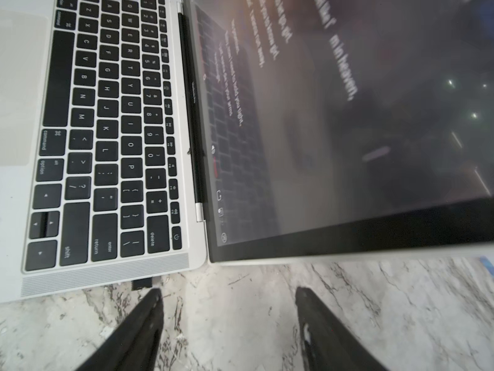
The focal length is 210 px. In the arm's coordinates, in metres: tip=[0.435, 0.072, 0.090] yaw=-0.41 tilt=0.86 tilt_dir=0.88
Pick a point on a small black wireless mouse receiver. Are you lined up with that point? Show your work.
Small black wireless mouse receiver: pixel (141, 283)
Where the gripper would land if lowered vertically: (195, 287)
Error right in the picture ≈ -0.041 m
Error up in the picture ≈ 0.002 m
Picture right, in the arm's axes = (cos(yaw), sin(yaw)) = (cos(-0.41), sin(-0.41)) = (0.917, -0.399)
Picture up, in the arm's axes = (-sin(yaw), cos(yaw)) = (0.399, 0.917)
Move = error right × picture right + error up × picture up = -0.041 × (0.917, -0.399) + 0.002 × (0.399, 0.917) = (-0.037, 0.018) m
Target = tip + move = (0.435, 0.072) + (-0.037, 0.018) = (0.398, 0.090) m
Length of the move = √((-0.037)² + 0.018²) = 0.041 m
Lined up (within 0.02 m)? 0.041 ≥ 0.02, so no
